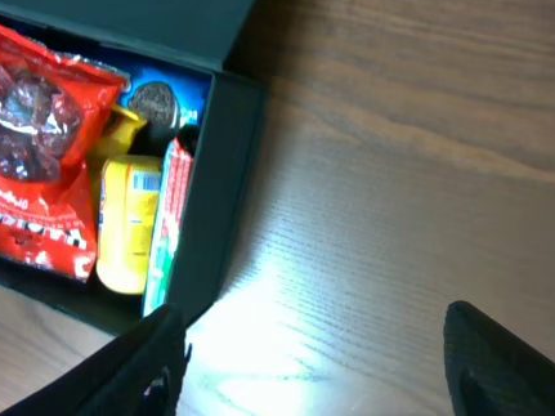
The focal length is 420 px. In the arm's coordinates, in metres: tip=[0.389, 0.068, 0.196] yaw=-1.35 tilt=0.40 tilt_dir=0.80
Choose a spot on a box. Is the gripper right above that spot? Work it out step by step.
Box: pixel (156, 4)
Going straight down, the gripper lands at: (376, 204)
Offset right in the image: about -0.124 m
Offset up in the image: about 0.123 m
Image right, in the arm's axes = (cos(yaw), sin(yaw)) = (cos(-1.35), sin(-1.35)) = (0.219, -0.976)
Image up, in the arm's axes = (-sin(yaw), cos(yaw)) = (0.976, 0.219)
Move = offset right * image right + offset up * image up = -0.124 * (0.219, -0.976) + 0.123 * (0.976, 0.219) = (0.093, 0.148) m
Target = tip + move = (0.389, 0.068) + (0.093, 0.148) = (0.482, 0.216) m
Length of the move = sqrt(0.093^2 + 0.148^2) = 0.175 m
Lined up (within 0.02 m)? 0.175 >= 0.02, so no
